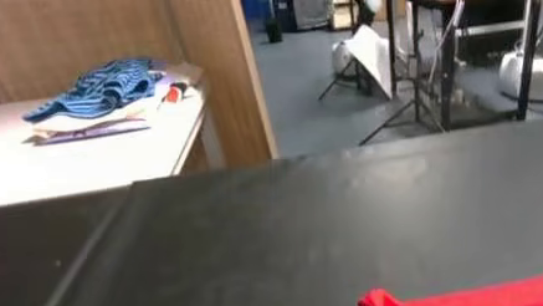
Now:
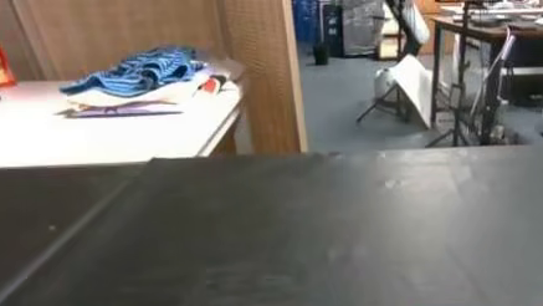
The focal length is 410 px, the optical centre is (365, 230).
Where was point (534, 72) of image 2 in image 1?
[489, 30]
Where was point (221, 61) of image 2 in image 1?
[178, 66]
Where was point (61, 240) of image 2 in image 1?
[71, 273]
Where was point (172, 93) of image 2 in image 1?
[137, 109]
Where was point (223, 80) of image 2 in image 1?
[183, 87]
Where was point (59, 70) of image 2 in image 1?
[9, 90]
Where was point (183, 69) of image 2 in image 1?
[144, 83]
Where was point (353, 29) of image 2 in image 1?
[304, 1]
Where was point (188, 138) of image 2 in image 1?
[161, 156]
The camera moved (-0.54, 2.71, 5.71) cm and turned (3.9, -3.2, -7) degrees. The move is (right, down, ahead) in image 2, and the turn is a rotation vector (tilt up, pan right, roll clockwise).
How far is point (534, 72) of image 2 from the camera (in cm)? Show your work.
Match in image 1: (489, 30)
Lens distortion: small
Without the rotation = (489, 30) rotated by (-3.9, 3.2, 7) degrees = (532, 77)
Parallax in y = 77 - 72 = 5 px, too small to triangulate
Estimated depth ≈ 350.6 cm
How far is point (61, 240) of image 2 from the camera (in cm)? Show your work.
Match in image 1: (71, 273)
Lens distortion: small
Without the rotation = (71, 273) rotated by (-3.9, 3.2, 7) degrees = (98, 265)
Parallax in x = 98 - 61 = 37 px
Pixels from centre = 98 - 365 = -267 px
Depth = (focal length · move right - pixels from centre · move ahead) / parallax = (410 · (-0.54) - (-267) · 5.71) / 37 = (-221.4 - (-1524.57)) / 37 = 1303.17 / 37 = 35.2 cm
